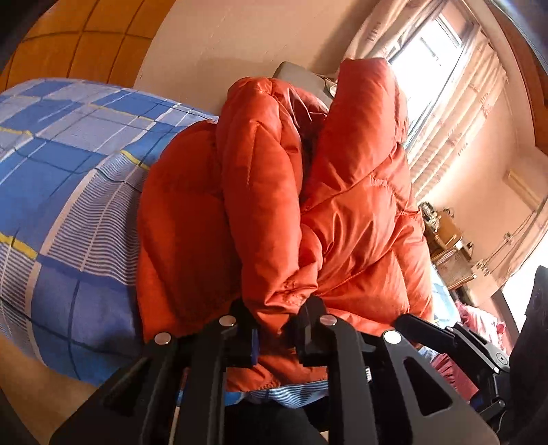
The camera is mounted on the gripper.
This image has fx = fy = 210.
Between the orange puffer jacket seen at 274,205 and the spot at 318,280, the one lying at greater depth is the spot at 318,280.
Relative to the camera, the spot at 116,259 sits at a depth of 125 mm.
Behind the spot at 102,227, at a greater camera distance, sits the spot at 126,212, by 26 mm.
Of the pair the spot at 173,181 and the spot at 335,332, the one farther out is the spot at 173,181.
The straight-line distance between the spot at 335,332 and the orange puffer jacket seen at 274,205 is 55 mm.
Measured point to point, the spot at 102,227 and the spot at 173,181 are 76 mm apart.
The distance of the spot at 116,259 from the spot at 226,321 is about 110 mm.
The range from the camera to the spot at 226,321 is 78 mm.
